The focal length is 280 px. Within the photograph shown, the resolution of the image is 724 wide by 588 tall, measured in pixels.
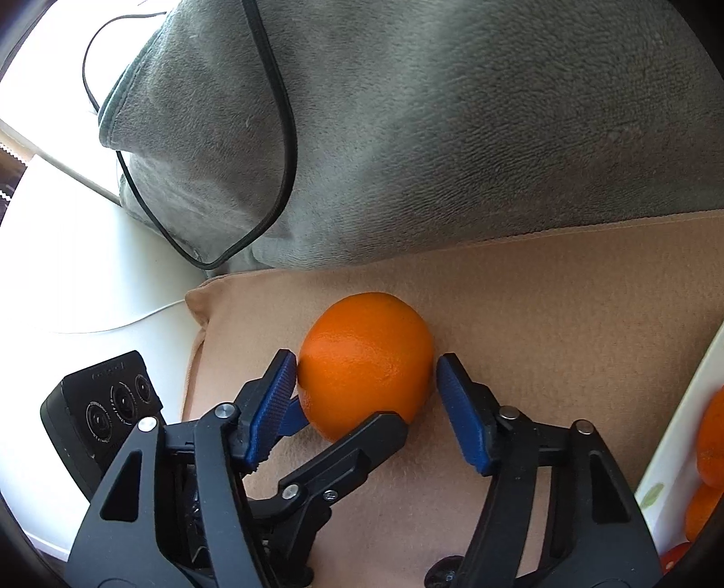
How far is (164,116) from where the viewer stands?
0.269 feet

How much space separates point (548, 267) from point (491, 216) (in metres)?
0.04

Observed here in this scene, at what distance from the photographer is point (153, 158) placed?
10.8 centimetres

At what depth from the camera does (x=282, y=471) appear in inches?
6.66

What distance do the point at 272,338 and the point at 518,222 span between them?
8.16 inches

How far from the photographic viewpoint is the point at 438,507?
0.10 m

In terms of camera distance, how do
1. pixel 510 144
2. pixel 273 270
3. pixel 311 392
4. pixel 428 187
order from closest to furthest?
pixel 510 144
pixel 428 187
pixel 311 392
pixel 273 270

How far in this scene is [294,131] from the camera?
0.212ft

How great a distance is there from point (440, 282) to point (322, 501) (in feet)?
0.39

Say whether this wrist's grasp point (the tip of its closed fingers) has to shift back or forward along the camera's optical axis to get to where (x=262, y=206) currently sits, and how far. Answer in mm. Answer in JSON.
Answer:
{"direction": "forward", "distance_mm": 20}

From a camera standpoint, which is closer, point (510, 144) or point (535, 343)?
point (510, 144)

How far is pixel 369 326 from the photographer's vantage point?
0.11 m

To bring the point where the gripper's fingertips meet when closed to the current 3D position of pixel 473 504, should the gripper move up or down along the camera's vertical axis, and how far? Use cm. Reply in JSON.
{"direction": "down", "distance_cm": 6.4}

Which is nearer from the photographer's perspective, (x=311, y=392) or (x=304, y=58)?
(x=304, y=58)

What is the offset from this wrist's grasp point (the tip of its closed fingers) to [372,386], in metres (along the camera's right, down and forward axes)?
(0.002, 0.001, -0.030)

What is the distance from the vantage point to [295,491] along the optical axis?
7.2cm

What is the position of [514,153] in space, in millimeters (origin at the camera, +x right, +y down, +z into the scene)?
(42, -37, 63)

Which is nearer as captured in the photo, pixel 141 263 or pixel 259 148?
pixel 259 148

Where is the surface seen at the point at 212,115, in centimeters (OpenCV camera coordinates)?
(-6.1, -6.9, 8.5)

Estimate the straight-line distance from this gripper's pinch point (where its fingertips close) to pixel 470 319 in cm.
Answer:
5.5

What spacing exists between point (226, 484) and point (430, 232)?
0.12 metres

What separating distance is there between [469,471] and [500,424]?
0.182 ft

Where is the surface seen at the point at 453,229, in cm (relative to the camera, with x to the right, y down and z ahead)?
(3.8, -2.4, 11.2)

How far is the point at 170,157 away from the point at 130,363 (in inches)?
4.69

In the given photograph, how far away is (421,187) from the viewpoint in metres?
0.09

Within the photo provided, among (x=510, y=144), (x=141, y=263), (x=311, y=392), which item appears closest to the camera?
(x=510, y=144)

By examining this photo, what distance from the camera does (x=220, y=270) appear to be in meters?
0.31
